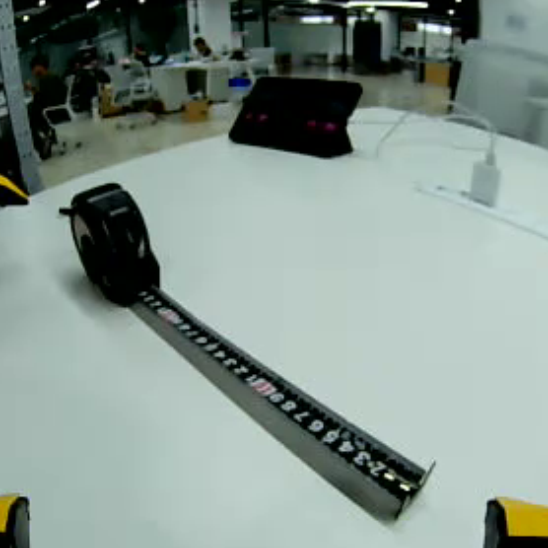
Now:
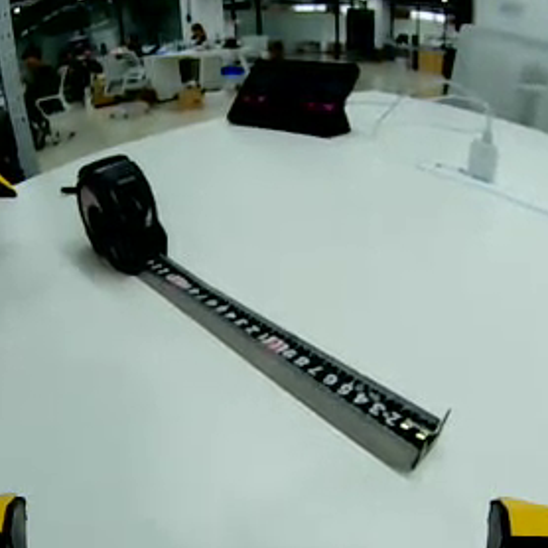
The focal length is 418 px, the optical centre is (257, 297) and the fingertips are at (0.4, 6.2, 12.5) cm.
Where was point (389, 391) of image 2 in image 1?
[374, 440]
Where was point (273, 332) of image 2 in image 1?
[261, 373]
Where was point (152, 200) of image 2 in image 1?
[145, 231]
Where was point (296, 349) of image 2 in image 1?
[284, 393]
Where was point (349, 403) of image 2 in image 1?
[334, 451]
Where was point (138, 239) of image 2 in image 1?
[131, 270]
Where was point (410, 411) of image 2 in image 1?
[395, 461]
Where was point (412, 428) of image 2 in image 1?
[396, 480]
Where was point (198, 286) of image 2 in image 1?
[189, 322]
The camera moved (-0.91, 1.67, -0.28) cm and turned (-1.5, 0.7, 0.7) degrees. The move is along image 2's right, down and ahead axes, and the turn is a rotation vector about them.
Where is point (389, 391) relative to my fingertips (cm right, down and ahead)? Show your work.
In image 1: (374, 440)
Lens distortion: too large to triangulate
Estimated depth ≈ 19.4 cm
Right of the camera ≈ 6.4 cm
Down from the camera ≈ 4.6 cm
Offset = (right, down, depth) − fingertips = (6.4, 4.6, 19.4) − (0.4, 6.2, 12.5) = (6.0, -1.6, 6.9) cm
Between the fingers? no
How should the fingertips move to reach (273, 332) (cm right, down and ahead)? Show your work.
In image 1: (261, 373)
Lens distortion: small
With the camera's turn undone = (261, 373) rotated by (1.5, -0.7, -0.7) degrees = (257, 362)
Shift in y = 362 − 332 = 30 px
Pixels from centre = 362 − 297 = 65 px
Depth = (focal length × move down − pixels from centre × move ahead) ÷ shift = (418 × 1.67 − 65 × (-0.28)) ÷ 30 = (698.06 − (-18.2)) ÷ 30 = 716.26 ÷ 30 = 23.9 cm
Right of the camera = (x − centre x) × depth ÷ focal length = (273 − 257) × 23.9 ÷ 418 = 0.9 cm
Down from the camera = (y − centre y) × depth ÷ focal length = (332 − 297) × 23.9 ÷ 418 = 2.0 cm
Offset = (right, down, depth) − fingertips = (0.9, 2.0, 23.9) − (0.4, 6.2, 12.5) = (0.5, -4.2, 11.4) cm
Between the fingers? no
